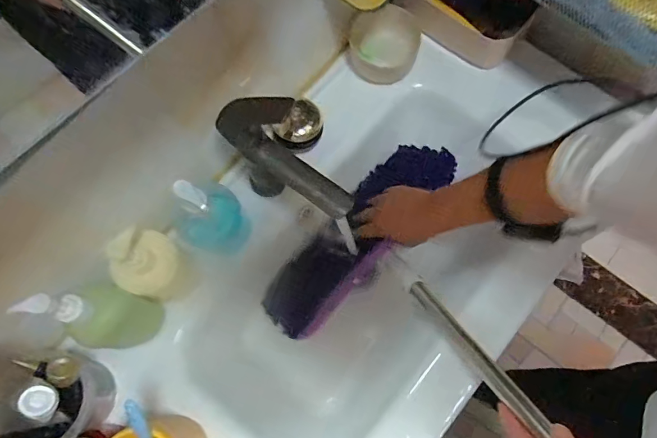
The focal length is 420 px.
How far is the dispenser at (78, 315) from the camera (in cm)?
47.3
